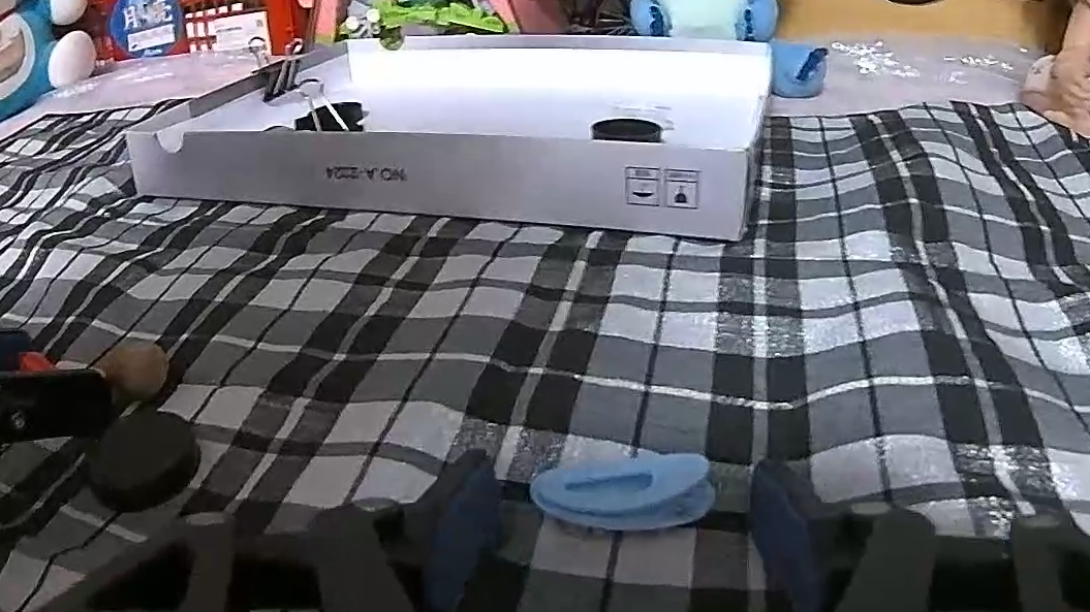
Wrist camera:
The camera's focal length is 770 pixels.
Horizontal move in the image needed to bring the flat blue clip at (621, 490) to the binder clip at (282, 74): left.
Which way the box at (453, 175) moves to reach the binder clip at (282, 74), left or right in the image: left.
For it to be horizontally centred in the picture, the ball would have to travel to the right.
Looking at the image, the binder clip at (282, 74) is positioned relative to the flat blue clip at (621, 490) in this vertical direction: up.
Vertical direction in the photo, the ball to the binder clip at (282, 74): up.
